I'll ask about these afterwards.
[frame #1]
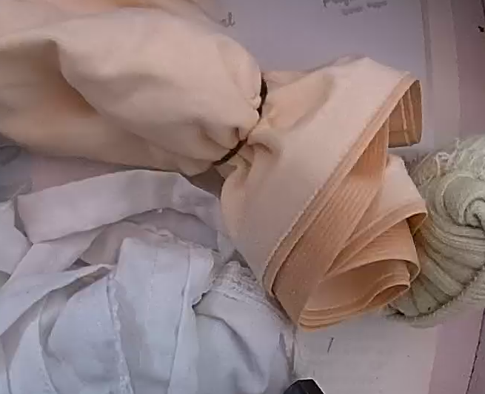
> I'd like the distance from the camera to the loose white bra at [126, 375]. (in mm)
The camera is 86 millimetres from the loose white bra at [126, 375].
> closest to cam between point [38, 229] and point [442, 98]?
Going with point [38, 229].
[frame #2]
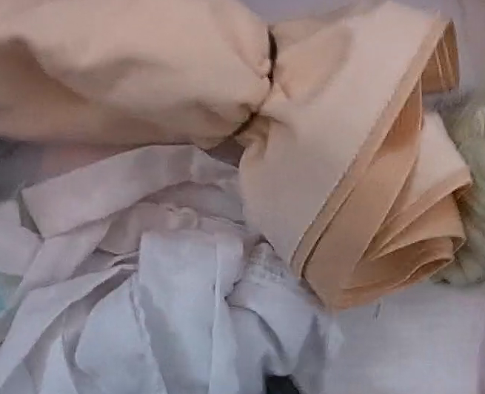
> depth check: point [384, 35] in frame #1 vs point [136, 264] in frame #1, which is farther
It's point [384, 35] in frame #1.
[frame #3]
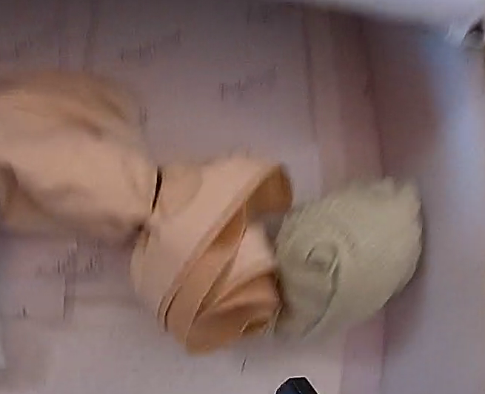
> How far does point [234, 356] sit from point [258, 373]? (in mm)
17 millimetres
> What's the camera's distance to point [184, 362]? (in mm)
Roughly 227 millimetres.
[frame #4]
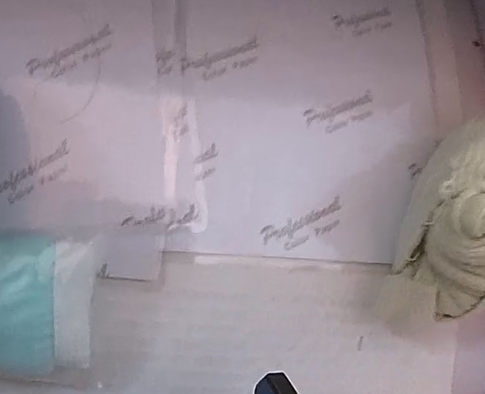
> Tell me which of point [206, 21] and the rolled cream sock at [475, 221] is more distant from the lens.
Point [206, 21], by depth.
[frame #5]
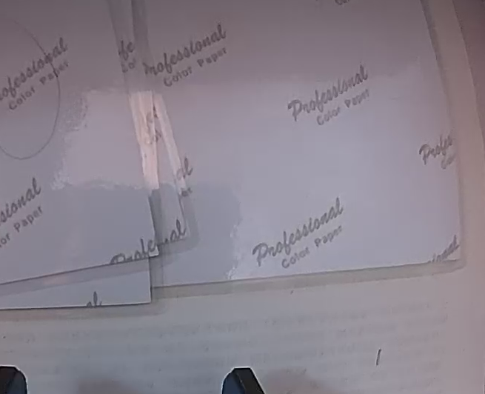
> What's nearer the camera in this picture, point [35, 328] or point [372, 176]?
It's point [35, 328].
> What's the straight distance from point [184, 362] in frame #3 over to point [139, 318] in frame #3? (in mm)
Estimated: 34 millimetres.
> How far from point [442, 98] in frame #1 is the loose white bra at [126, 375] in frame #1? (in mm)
approx 138 millimetres
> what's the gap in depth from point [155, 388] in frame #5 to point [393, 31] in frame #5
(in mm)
50 millimetres, approximately.
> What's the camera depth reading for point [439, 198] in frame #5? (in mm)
Depth: 294 millimetres.
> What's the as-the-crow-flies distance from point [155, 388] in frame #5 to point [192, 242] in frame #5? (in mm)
roughly 89 millimetres
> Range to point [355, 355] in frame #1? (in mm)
150 millimetres, roughly.
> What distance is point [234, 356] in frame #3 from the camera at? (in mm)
I'd estimate 235 millimetres.
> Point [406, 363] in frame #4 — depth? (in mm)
Estimated at 269 millimetres.
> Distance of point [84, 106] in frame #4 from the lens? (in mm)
It's 238 millimetres away.
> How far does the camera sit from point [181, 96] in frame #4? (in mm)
Approximately 253 millimetres.
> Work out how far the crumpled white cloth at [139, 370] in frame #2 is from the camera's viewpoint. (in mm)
The crumpled white cloth at [139, 370] in frame #2 sits about 88 millimetres away.
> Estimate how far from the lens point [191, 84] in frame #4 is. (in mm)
255 millimetres.
